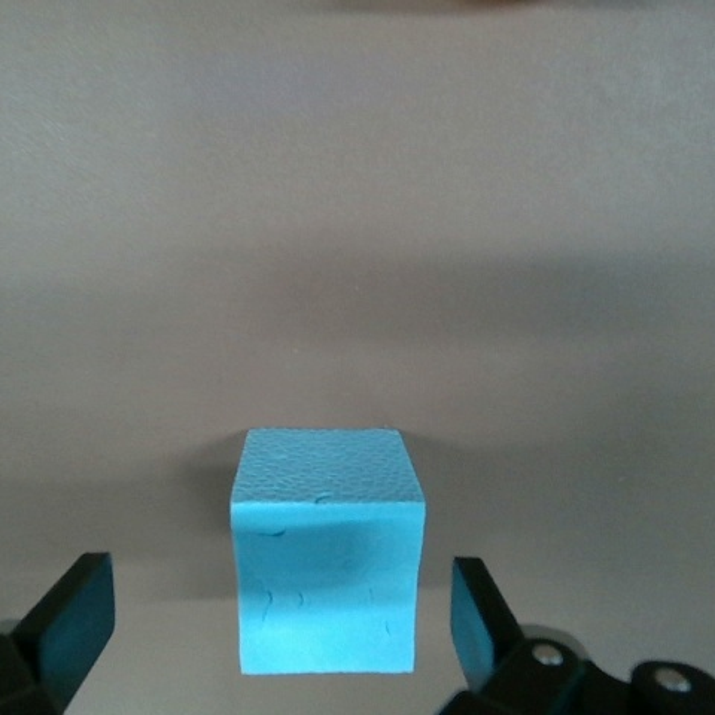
how far in front of the tool tip is the blue block seen at (326, 499), along the approach
A) 27 mm B) 14 mm
B) 14 mm
Horizontal alignment with the blue block seen at (326, 499) requires moving which way, left or right?
A) right B) left
A) right
